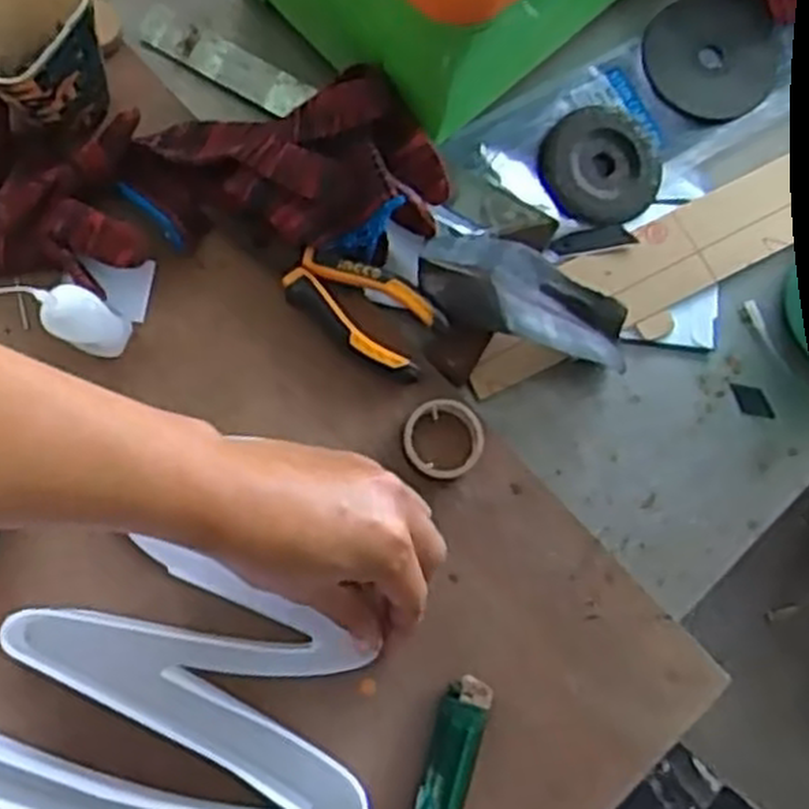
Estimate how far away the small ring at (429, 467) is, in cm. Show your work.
Opposite edges: (401, 440), (485, 440)
Real size ≈ 4.8 cm
Apparent size = 485 - 401 = 84 px
Focal length ≈ 930 px
Distance = focal length · real size / apparent size = 930 · 4.8 / 84 = 53.1 cm
